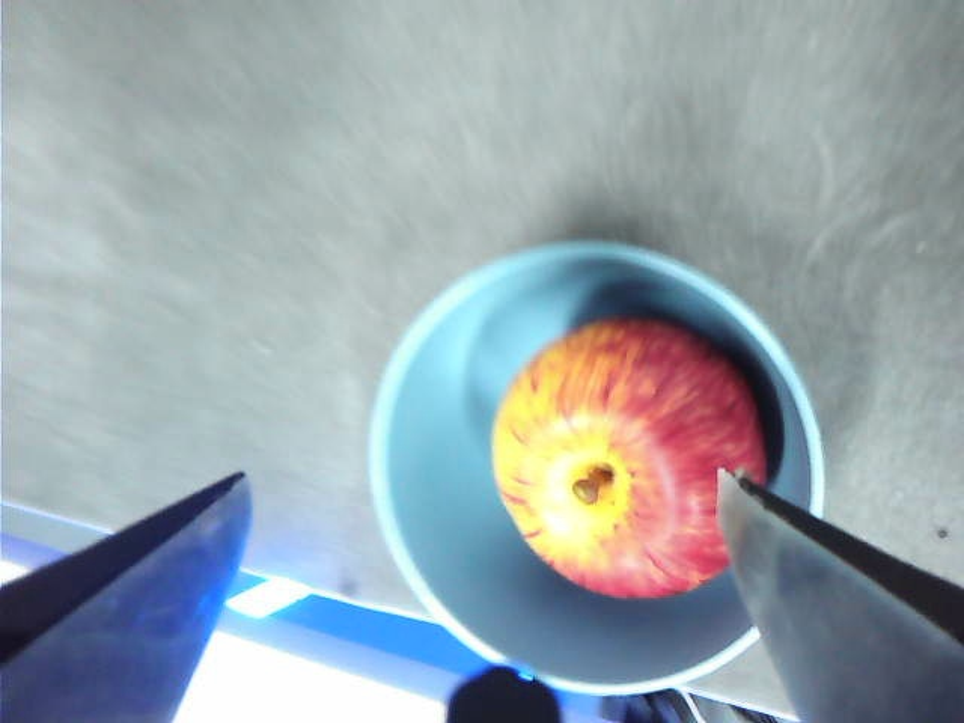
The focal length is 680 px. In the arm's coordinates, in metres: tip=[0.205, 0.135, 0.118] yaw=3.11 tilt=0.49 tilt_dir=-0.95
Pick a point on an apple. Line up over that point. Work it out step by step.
Apple: pixel (621, 422)
Where the gripper would land: (543, 461)
Offset right in the image ≈ 0.021 m
Offset up in the image ≈ 0.012 m
Image right, in the arm's axes = (cos(yaw), sin(yaw)) = (cos(3.11), sin(3.11)) = (-1.000, 0.032)
Image up, in the arm's axes = (-sin(yaw), cos(yaw)) = (-0.032, -1.000)
Move = offset right · image right + offset up · image up = 0.021 · (-1.000, 0.032) + 0.012 · (-0.032, -1.000) = (-0.021, -0.011) m
Goal = tip + move = (0.205, 0.135) + (-0.021, -0.011) = (0.184, 0.124) m
Distance to move = √((-0.021)² + (-0.011)²) = 0.024 m
Lined up before moving (within 0.02 m)? 0.024 ≥ 0.02, so no
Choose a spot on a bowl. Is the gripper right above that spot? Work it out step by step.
Bowl: pixel (460, 550)
Where the gripper would land: (543, 461)
Offset right in the image ≈ -0.034 m
Offset up in the image ≈ -0.034 m
Image right, in the arm's axes = (cos(yaw), sin(yaw)) = (cos(3.11), sin(3.11)) = (-1.000, 0.032)
Image up, in the arm's axes = (-sin(yaw), cos(yaw)) = (-0.032, -1.000)
Move = offset right · image right + offset up · image up = -0.034 · (-1.000, 0.032) + (-0.034) · (-0.032, -1.000) = (0.035, 0.033) m
Goal = tip + move = (0.205, 0.135) + (0.035, 0.033) = (0.240, 0.168) m
Distance to move = √(0.035² + 0.033²) = 0.048 m
Lined up (within 0.02 m)? 0.048 ≥ 0.02, so no
